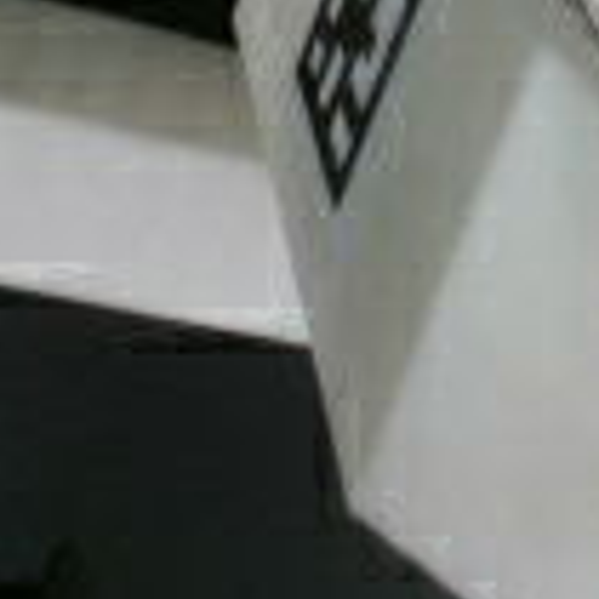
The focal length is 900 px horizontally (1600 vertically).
Q1. how far away is the spot at (413, 134) from the camera in this shot
(Unit: m) Answer in a sentence.
A1. I'd say 0.094 meters.

Q2. how far away is the spot at (293, 499) from the camera in this shot
(Unit: m) Answer in a sentence.
A2. I'd say 0.217 meters.

Q3. how far away is the spot at (385, 402) from the camera in this shot
(Unit: m) Answer in a sentence.
A3. I'd say 0.090 meters.

